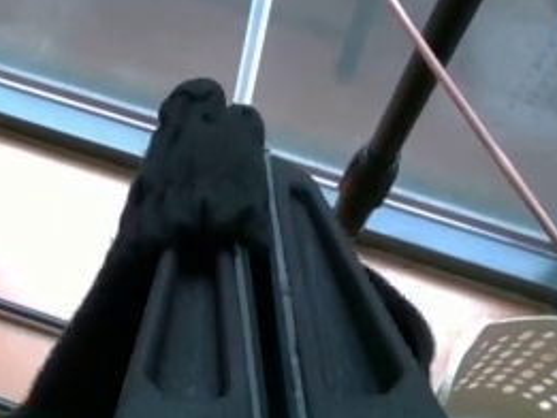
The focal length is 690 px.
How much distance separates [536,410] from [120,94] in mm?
963

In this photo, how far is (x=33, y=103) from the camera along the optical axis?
4.532 feet

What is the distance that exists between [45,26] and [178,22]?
28.2 centimetres

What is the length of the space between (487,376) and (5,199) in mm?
936

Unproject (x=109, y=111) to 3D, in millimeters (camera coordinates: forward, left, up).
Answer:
(1398, 351, 201)

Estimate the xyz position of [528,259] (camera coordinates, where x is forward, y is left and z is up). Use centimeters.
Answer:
(141.9, -48.2, -9.8)

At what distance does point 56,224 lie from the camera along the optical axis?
4.276 feet

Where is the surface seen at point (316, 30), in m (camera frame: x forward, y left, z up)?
(1.106, -0.057, 0.282)

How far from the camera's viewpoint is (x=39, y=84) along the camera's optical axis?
4.567ft

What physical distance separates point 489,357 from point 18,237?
854 mm

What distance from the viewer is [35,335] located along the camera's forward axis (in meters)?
1.184

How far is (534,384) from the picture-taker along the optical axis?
47.10 inches

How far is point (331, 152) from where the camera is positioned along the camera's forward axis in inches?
53.61

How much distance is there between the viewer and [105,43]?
125.7cm

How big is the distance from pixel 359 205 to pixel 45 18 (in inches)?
38.43

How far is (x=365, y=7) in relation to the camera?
104.2 cm

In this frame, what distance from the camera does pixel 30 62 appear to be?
1.363 m

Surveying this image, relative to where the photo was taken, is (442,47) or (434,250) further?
(434,250)

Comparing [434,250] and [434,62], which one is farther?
[434,250]

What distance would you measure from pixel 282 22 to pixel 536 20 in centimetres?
36.7
